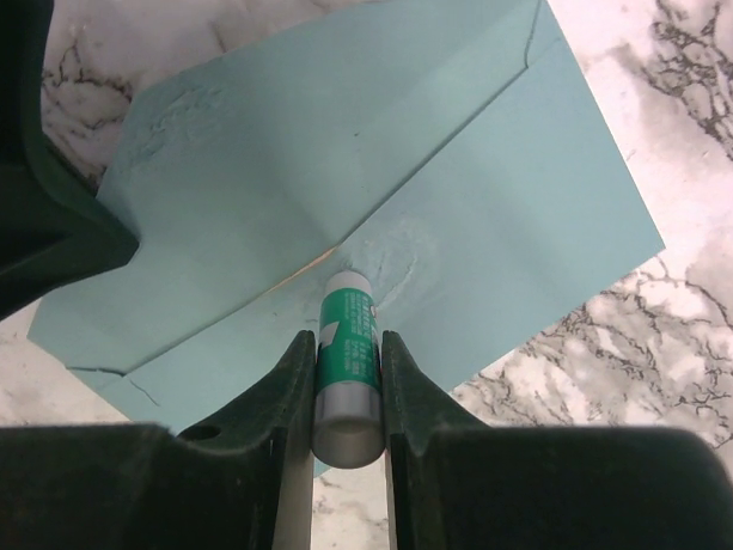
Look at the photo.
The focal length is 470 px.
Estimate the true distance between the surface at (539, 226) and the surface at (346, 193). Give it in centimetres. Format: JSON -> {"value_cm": 7.5}
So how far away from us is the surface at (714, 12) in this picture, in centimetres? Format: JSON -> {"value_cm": 15.5}
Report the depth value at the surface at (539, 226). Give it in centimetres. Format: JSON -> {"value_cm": 17.9}
